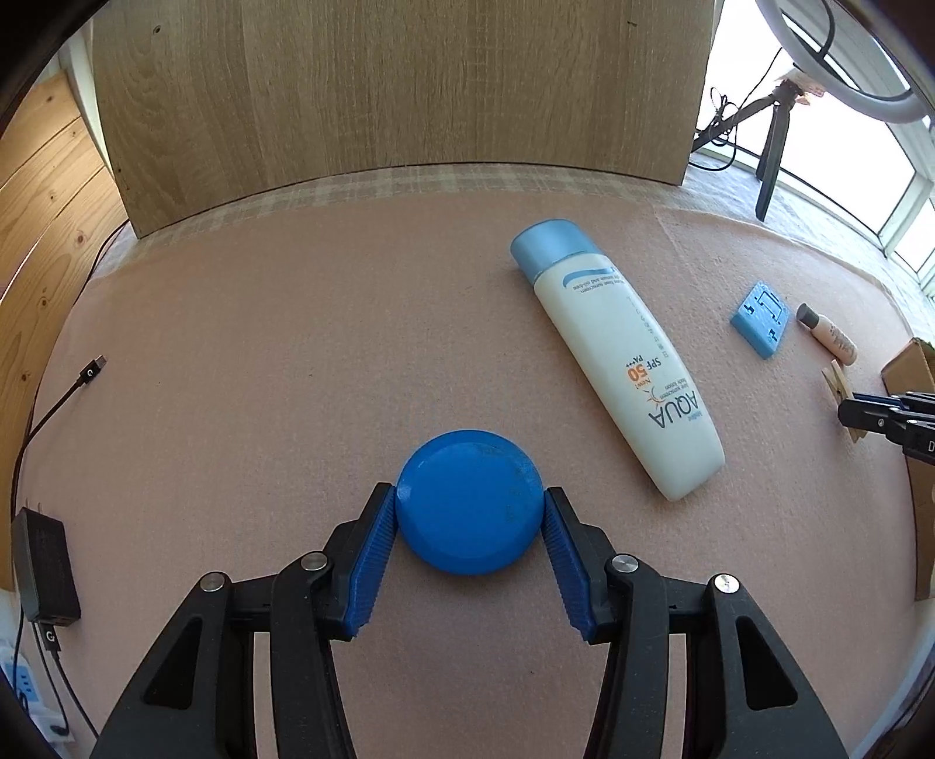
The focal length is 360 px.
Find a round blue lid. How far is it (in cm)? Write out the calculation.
Position in the image: (468, 494)
Endpoints: (395, 502), (543, 502)
Apparent size = 543 − 395 = 148 px
True size ≈ 4.7 cm
Depth = focal length × true size ÷ apparent size = 360 × 4.7 ÷ 148 = 11.4 cm
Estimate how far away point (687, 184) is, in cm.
27.4
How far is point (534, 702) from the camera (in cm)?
9.7
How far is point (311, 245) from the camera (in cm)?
20.0
